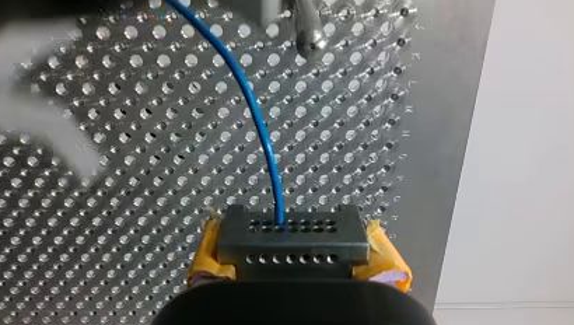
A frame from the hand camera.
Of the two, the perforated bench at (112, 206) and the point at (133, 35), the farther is the perforated bench at (112, 206).
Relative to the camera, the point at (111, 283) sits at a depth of 0.406m.
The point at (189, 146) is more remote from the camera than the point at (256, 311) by 0.269m.
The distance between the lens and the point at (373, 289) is 0.082m.
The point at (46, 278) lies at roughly 0.403m from the camera.
